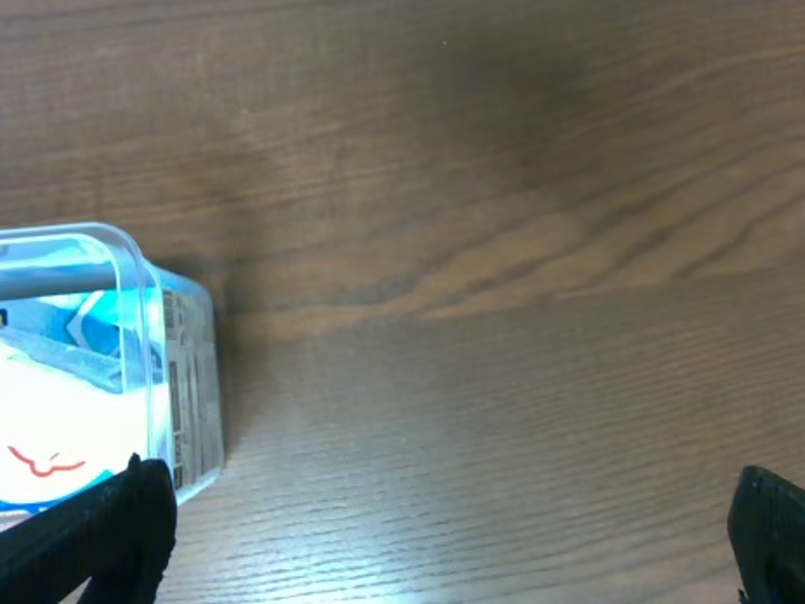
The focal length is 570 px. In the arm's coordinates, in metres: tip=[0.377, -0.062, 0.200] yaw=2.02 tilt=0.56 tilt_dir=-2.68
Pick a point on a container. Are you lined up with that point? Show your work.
Container: pixel (61, 282)
Where the gripper would land: (454, 418)
Gap right in the picture ≈ -0.190 m
Gap up in the picture ≈ 0.066 m
Picture right, in the arm's axes = (cos(yaw), sin(yaw)) = (cos(2.02), sin(2.02)) = (-0.434, 0.901)
Picture up, in the arm's axes = (-sin(yaw), cos(yaw)) = (-0.901, -0.434)
Move = gap right × picture right + gap up × picture up = -0.190 × (-0.434, 0.901) + 0.066 × (-0.901, -0.434) = (0.023, -0.200) m
Target = tip + move = (0.377, -0.062) + (0.023, -0.200) = (0.400, -0.262) m
Distance to move = √(0.023² + (-0.200)²) = 0.201 m
Lined up (within 0.02 m)? 0.201 ≥ 0.02, so no
